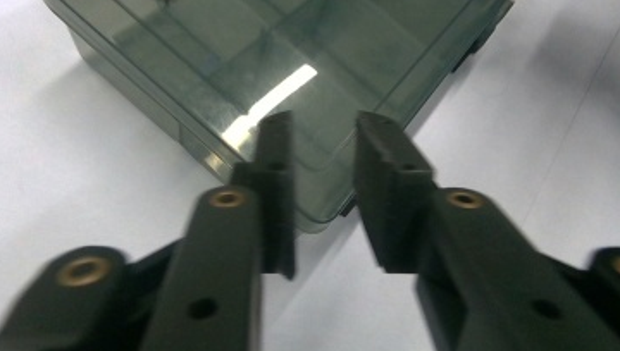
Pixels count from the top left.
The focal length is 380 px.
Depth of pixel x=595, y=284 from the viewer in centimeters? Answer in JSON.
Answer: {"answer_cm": 7}
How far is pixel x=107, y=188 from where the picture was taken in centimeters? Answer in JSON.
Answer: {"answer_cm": 15}
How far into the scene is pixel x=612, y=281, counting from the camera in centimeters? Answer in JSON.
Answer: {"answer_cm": 6}
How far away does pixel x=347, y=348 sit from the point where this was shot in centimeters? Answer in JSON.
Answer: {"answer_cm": 15}
